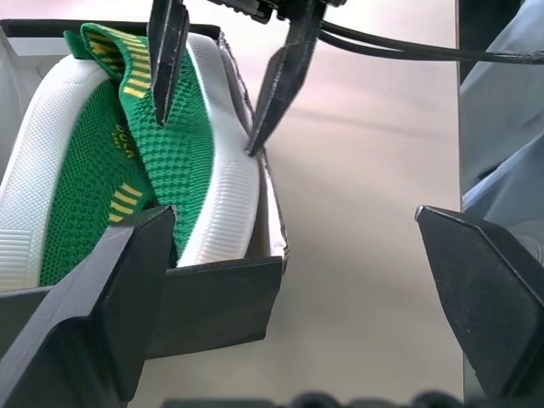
### Depth of the spot at pixel (x=22, y=169) from the viewer?
13.8cm

### In this picture, how far from the camera is the spot at pixel (x=394, y=137)?
27.1cm

### what is distance of the spot at pixel (x=345, y=177) to the camera
24.0cm

### checking depth order, the spot at pixel (x=296, y=85) or the spot at pixel (x=339, y=218) nearer the camera?
The spot at pixel (x=296, y=85)

### In the actual world, the spot at pixel (x=144, y=122) is how far from the spot at pixel (x=394, y=137)?
18.4cm

### Say which is more distant from the camera: the spot at pixel (x=144, y=122) or the spot at pixel (x=224, y=277).
The spot at pixel (x=144, y=122)

### Tell me how far it is between the spot at pixel (x=224, y=277) and the spot at pixel (x=339, y=218).
11.5cm

### Length of the straight line joining the spot at pixel (x=296, y=85) and the spot at pixel (x=22, y=169)?
11.6cm

